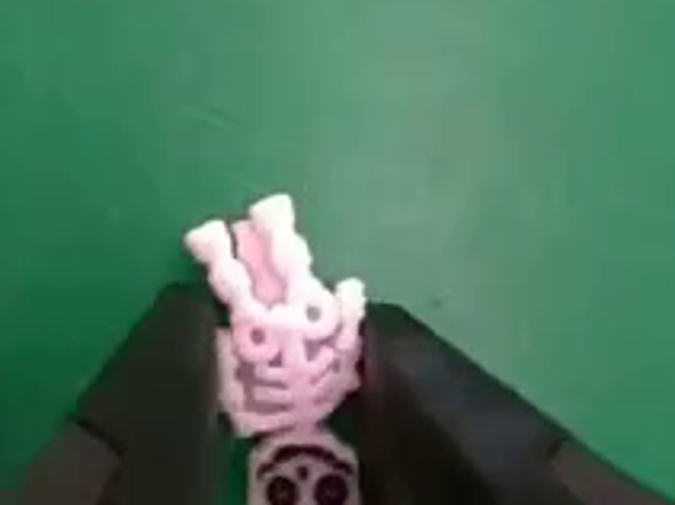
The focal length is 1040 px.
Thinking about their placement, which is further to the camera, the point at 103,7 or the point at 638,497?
the point at 103,7

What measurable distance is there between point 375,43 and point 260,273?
0.088 feet

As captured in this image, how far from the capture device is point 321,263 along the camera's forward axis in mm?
104

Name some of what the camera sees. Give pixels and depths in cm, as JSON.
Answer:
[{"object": "small white skeleton", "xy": [279, 346], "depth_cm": 9.2}]

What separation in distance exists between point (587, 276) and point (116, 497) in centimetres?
5.9

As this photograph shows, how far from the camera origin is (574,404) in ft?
0.356

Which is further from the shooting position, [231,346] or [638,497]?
[231,346]

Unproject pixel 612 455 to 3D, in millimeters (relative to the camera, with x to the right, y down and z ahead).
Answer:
(27, 20, 110)

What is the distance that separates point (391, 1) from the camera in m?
0.107

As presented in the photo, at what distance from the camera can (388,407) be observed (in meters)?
0.087

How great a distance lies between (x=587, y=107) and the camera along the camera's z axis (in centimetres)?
11.0

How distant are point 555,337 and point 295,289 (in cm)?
2.8

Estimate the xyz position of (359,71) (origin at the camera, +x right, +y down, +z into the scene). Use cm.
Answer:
(0.2, -1.8, 10.5)

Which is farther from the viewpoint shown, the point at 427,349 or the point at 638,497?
the point at 427,349

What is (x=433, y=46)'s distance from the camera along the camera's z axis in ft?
0.353

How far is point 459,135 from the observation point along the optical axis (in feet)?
0.352

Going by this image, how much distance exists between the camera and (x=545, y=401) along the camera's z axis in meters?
0.107
